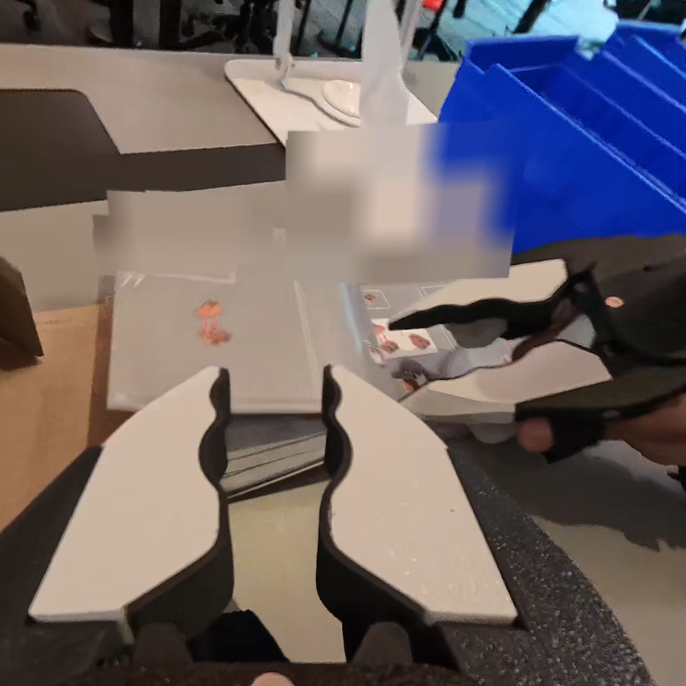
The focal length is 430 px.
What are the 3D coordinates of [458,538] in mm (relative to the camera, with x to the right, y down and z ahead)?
(19, 34, 72)

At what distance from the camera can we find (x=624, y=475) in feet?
1.056

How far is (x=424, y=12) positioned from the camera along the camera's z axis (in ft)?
10.309

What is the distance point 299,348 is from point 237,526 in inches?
3.91

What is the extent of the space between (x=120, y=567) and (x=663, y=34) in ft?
3.266

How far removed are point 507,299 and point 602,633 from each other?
20.2cm

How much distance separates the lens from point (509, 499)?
83 mm

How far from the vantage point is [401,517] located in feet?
0.247

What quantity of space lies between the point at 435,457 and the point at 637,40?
79.6 cm

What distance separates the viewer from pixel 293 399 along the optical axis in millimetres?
216

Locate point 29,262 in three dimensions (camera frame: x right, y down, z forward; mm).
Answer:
(-187, -46, 240)

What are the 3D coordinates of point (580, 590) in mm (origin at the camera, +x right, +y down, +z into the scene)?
(35, 38, 66)

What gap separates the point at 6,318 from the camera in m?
0.187

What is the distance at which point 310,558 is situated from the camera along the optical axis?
200 millimetres

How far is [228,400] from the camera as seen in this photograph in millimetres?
115

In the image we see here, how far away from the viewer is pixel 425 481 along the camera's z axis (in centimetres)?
8.4
